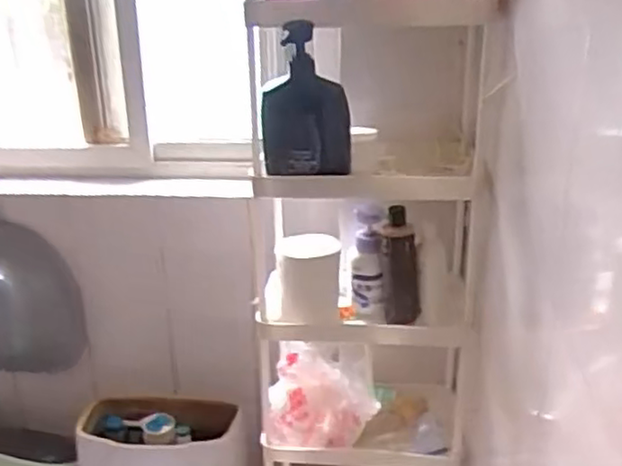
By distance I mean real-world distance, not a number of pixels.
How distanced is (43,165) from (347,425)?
3.110 ft

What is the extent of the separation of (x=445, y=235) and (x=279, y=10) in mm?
411

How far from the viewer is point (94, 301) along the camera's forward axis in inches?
64.28

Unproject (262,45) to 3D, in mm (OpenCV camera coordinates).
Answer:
(-64, -247, 904)

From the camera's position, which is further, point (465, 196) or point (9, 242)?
point (9, 242)

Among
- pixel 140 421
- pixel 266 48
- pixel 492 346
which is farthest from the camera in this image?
pixel 140 421

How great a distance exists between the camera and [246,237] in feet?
4.837

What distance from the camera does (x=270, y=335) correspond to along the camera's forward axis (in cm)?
103.6

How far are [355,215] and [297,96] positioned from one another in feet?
0.760

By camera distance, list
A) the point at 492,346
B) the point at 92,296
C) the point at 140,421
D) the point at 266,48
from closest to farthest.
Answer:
the point at 266,48 → the point at 492,346 → the point at 140,421 → the point at 92,296

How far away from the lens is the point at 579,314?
3.531 ft

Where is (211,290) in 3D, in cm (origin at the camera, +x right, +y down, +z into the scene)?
(-22.8, 13.1, 157.9)

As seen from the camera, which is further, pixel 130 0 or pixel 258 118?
pixel 130 0

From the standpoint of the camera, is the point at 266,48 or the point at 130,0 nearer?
the point at 266,48

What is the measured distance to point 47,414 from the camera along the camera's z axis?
171.6 cm

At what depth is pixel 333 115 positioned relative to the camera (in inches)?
37.13

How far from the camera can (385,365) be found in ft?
4.167

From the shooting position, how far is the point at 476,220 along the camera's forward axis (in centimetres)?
100.5

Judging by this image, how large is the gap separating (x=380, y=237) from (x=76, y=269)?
2.751 ft

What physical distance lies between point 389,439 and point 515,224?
1.358ft

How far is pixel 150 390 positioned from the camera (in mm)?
1684

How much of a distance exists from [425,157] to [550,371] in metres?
0.394

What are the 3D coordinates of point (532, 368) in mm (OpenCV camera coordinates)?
(351, 214, 1087)
